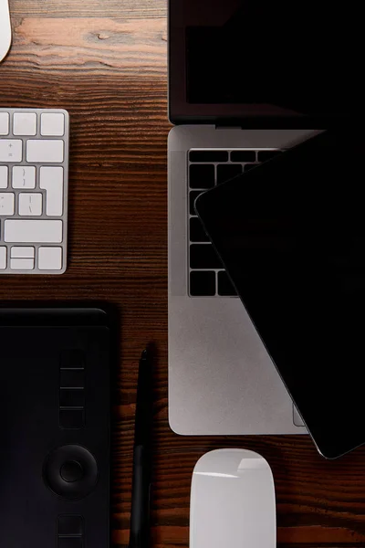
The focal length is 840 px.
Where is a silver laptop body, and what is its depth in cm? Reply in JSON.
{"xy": [217, 322], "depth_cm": 58.6}
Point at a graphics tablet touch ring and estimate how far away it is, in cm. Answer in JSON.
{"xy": [70, 471], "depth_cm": 58.4}
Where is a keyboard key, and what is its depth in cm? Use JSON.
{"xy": [33, 231], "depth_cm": 59.0}
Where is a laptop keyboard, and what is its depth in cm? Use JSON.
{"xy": [197, 237], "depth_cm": 58.6}
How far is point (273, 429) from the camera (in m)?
0.585
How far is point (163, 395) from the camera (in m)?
0.602
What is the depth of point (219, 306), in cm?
58.6
